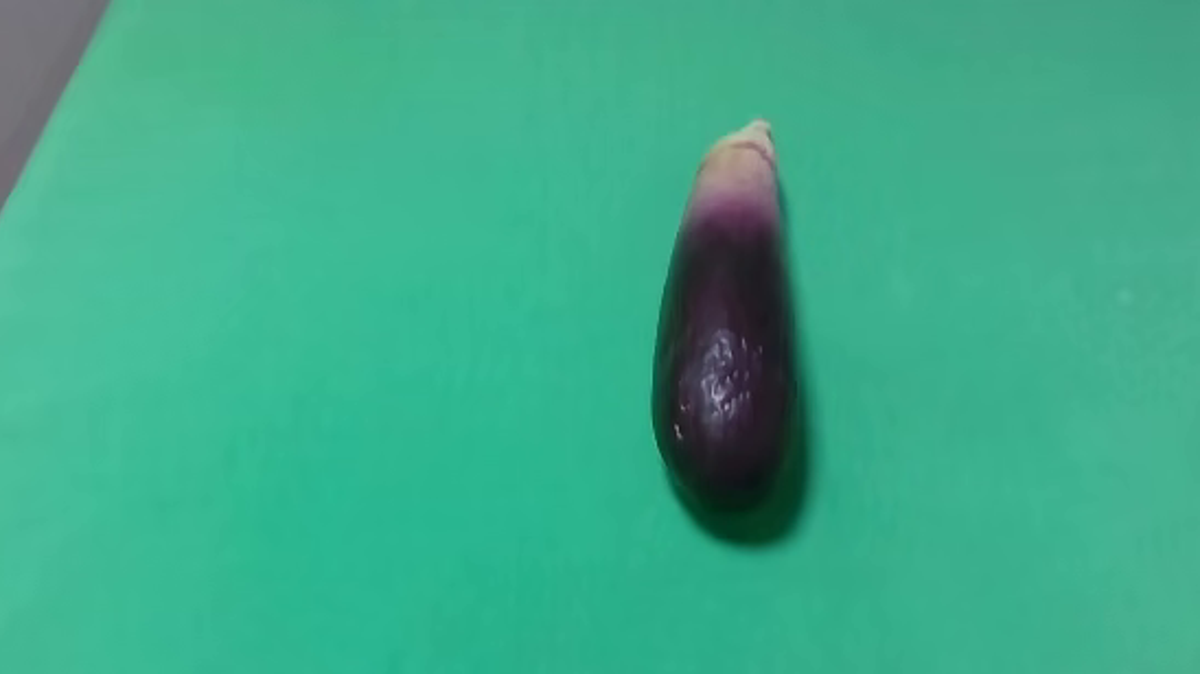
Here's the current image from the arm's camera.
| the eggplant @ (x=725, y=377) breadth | 4.0 centimeters |
